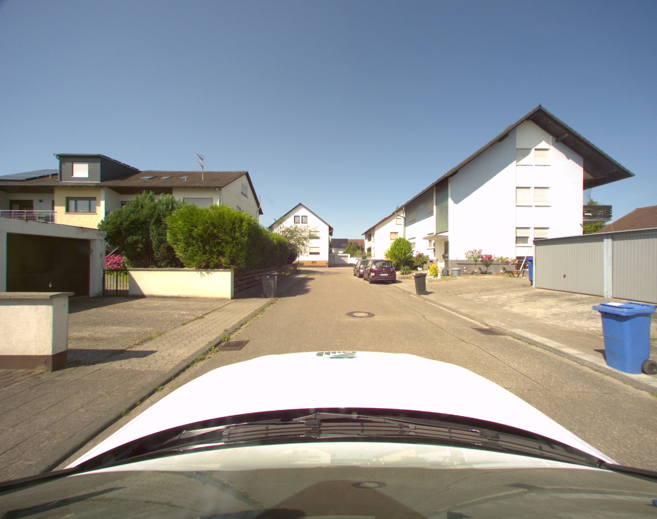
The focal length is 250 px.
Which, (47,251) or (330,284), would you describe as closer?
(47,251)

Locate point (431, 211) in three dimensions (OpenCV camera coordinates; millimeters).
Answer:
(8572, -3971, 21498)

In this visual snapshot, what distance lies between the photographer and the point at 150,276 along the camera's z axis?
925cm

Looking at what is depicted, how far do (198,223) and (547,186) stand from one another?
21768mm

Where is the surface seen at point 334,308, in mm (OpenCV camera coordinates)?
(56, 1546, 7577)

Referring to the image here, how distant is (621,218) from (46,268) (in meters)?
46.1

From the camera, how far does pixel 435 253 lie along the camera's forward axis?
20.2 meters

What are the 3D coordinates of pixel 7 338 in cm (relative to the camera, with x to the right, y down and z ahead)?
(-436, 107, 329)

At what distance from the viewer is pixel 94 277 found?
9.17 meters

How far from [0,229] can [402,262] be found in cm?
2092

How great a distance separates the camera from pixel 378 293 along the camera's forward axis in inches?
438

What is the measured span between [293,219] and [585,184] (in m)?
36.8

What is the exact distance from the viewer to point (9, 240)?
261 inches

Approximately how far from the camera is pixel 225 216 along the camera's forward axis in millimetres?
8993

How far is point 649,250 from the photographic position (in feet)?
22.4

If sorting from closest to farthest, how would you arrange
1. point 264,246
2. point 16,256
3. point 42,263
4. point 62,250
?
point 16,256
point 42,263
point 62,250
point 264,246

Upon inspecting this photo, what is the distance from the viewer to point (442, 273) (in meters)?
16.6

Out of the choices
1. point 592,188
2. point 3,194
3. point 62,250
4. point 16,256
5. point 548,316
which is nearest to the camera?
point 548,316

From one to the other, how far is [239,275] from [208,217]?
2.56 m

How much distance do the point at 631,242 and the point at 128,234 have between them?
17.6m

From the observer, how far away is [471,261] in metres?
17.0

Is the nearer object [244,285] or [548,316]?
[548,316]

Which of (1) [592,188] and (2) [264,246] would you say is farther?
(1) [592,188]
